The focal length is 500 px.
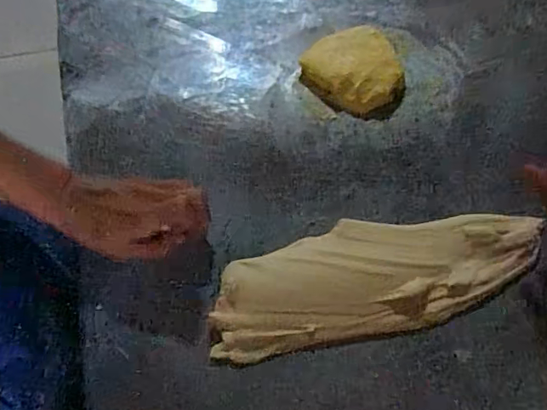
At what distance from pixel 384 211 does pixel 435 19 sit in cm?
22.8

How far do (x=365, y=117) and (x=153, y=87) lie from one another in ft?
0.73

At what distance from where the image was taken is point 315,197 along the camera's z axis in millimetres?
496

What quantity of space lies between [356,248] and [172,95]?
0.802ft

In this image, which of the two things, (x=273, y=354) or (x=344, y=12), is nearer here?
(x=273, y=354)

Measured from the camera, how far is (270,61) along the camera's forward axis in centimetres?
53.3

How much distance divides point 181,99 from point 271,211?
150 millimetres

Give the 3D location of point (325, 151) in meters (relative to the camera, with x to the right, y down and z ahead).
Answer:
(0.053, -0.054, 0.507)

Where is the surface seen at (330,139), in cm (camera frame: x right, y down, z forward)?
(5.8, -6.6, 50.8)

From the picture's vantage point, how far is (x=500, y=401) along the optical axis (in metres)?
0.46

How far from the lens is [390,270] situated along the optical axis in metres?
0.47

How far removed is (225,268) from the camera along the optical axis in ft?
1.55

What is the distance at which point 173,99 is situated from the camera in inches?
20.46

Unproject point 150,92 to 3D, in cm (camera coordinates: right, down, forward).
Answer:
(-12.8, -11.7, 52.1)

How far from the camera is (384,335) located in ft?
1.52

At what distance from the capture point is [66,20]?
0.54 metres

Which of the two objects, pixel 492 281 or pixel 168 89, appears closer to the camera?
pixel 492 281

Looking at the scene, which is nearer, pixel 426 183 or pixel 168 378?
pixel 168 378

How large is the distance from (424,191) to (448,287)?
0.320ft

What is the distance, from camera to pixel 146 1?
1.809ft

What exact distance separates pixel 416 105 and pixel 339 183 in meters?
0.12
